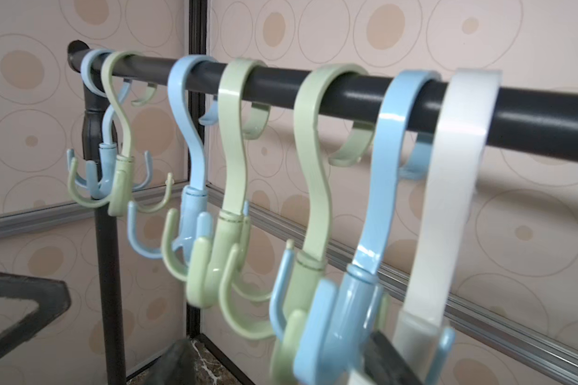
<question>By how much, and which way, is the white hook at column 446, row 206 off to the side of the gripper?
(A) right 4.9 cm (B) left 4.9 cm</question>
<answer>(A) right 4.9 cm</answer>
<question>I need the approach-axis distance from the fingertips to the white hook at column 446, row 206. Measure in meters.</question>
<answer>0.017 m</answer>
